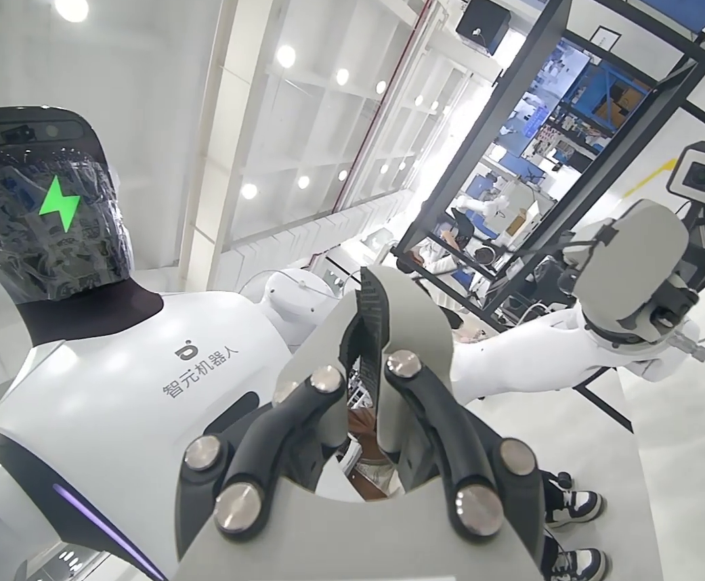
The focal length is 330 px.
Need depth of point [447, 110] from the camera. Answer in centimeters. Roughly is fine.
Roughly 490 cm.

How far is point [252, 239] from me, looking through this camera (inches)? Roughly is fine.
I'd estimate 171 in.

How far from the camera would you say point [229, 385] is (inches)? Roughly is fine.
I'd say 13 in.

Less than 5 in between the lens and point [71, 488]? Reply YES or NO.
NO

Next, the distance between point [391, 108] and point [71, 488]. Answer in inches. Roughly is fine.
Looks like 205 in.

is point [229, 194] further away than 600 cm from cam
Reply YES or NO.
NO

